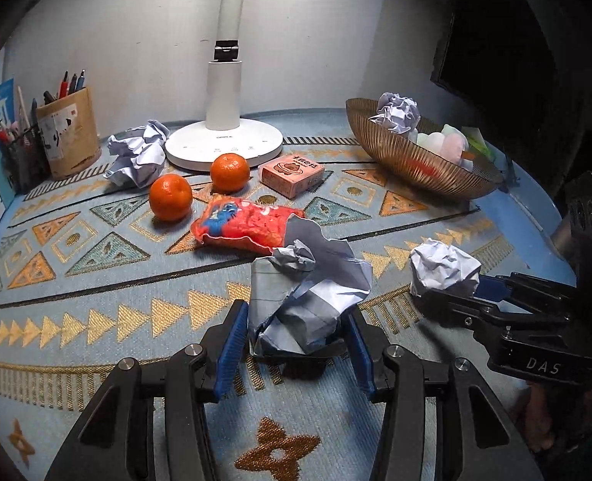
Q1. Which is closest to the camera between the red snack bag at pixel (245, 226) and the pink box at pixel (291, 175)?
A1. The red snack bag.

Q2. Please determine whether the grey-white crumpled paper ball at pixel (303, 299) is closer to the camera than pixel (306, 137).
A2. Yes.

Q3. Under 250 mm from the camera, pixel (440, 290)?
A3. Yes.

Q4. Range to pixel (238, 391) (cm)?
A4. Around 10.5 cm.

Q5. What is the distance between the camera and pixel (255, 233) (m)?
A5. Around 0.162 m.

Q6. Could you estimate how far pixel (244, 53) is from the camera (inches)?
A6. Around 11.2 in.

